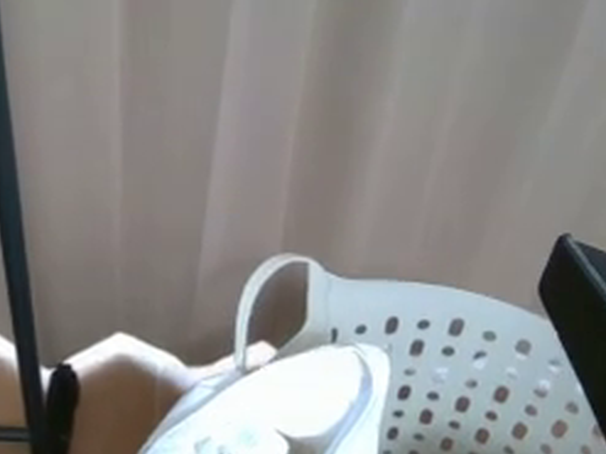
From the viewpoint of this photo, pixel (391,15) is 84 cm away.
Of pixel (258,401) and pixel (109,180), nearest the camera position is pixel (258,401).
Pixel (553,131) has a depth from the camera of 97 cm.
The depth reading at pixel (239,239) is 102 cm.
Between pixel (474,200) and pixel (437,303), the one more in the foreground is pixel (437,303).
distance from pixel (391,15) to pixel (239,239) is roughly 34 cm
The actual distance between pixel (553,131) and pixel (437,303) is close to 26 cm.
